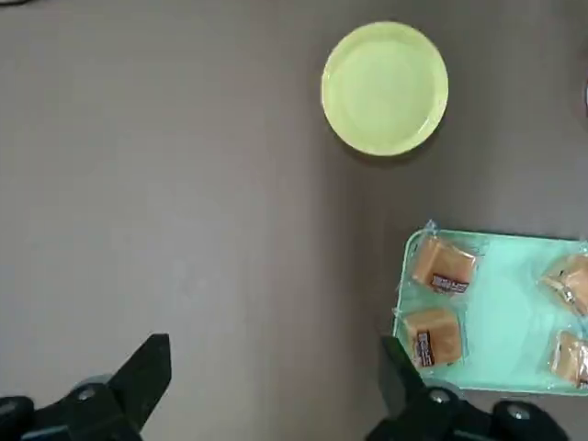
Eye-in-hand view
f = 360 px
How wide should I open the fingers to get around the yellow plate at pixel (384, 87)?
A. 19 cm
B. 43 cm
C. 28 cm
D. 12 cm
A
